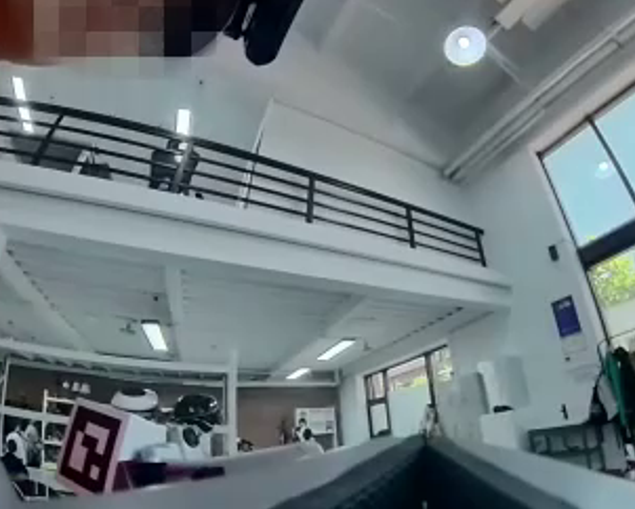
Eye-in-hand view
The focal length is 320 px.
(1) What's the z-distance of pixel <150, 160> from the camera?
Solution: It's roughly 3.37 m from the lens.
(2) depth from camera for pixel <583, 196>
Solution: Somewhere near 3.09 m.
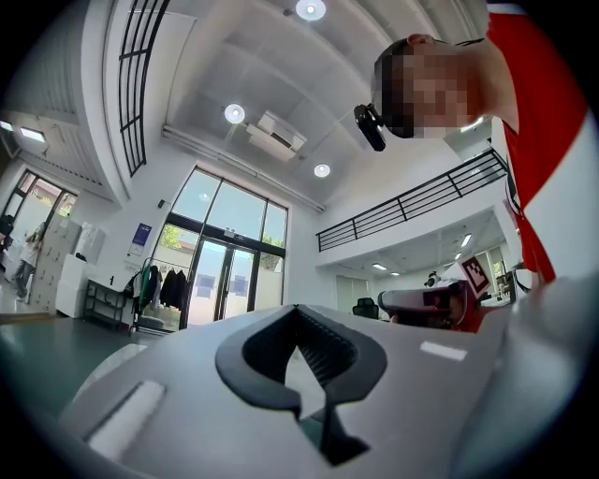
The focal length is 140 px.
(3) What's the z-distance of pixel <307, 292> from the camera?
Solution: It's roughly 4.50 m from the lens.
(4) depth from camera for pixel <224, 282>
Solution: Somewhere near 3.23 m.
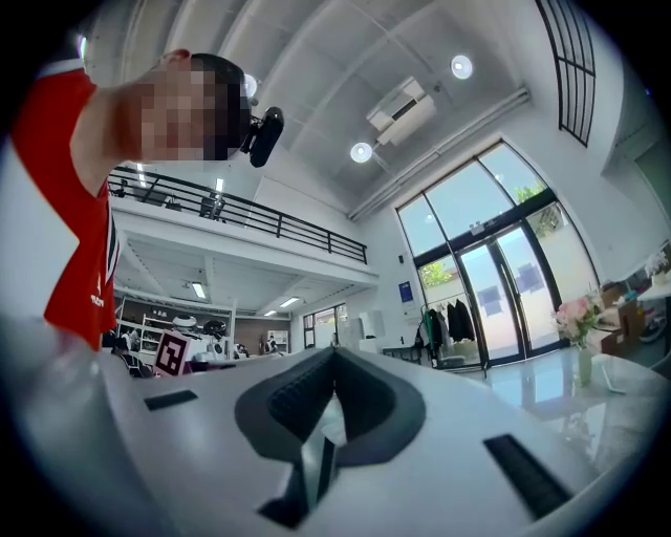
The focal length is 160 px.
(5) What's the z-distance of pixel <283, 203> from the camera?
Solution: It's roughly 3.80 m from the lens.
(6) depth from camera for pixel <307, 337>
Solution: Somewhere near 6.68 m.
